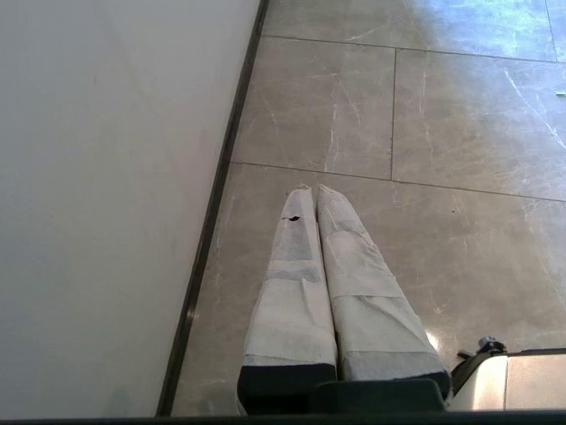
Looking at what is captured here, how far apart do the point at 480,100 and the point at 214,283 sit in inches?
29.63

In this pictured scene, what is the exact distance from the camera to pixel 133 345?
509mm

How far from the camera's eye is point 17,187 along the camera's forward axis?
0.287 m

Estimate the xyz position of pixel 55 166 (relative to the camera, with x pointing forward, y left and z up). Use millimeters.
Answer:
(326, 192, 39)

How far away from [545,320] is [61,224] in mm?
795

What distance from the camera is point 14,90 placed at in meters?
0.275

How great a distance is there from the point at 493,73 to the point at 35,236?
104.7 centimetres

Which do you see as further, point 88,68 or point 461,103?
point 461,103

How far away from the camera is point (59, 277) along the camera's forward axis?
13.62 inches

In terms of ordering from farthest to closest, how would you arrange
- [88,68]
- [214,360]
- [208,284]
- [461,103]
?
[461,103], [208,284], [214,360], [88,68]

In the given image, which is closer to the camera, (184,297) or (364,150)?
(184,297)

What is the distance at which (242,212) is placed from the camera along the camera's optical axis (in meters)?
0.812

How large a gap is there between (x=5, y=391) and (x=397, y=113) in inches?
34.43

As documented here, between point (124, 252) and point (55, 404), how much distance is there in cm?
16.8

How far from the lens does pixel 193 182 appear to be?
26.42 inches

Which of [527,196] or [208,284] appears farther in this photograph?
[527,196]

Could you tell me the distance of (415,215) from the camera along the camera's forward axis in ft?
2.643

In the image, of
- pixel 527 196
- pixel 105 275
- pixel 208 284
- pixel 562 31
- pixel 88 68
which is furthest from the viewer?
pixel 562 31

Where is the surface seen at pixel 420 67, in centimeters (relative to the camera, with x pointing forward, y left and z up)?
(98.3, -34.7, 36.4)

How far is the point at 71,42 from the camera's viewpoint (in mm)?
327

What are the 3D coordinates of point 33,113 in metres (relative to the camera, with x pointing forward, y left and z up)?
(0.295, 0.191, 0.075)

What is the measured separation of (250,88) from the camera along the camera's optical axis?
960mm

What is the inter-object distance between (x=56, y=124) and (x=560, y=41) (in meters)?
1.204
